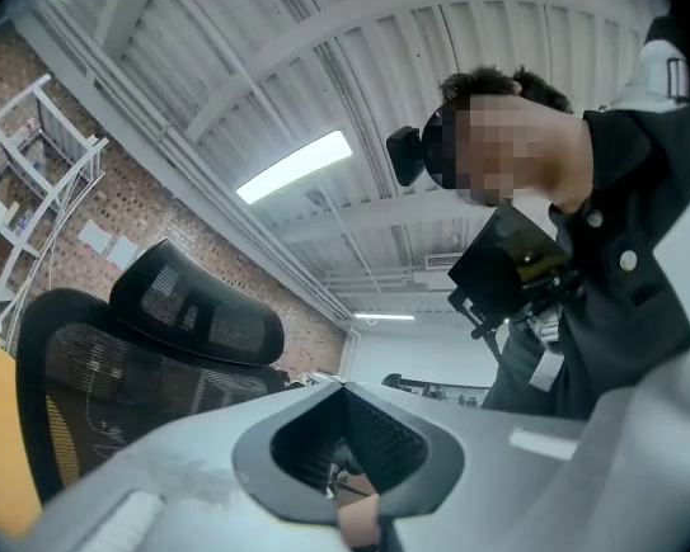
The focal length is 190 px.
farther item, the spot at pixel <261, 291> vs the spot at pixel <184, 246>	The spot at pixel <261, 291>.
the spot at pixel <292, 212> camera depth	2.48 m.
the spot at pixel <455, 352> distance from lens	3.36 m.
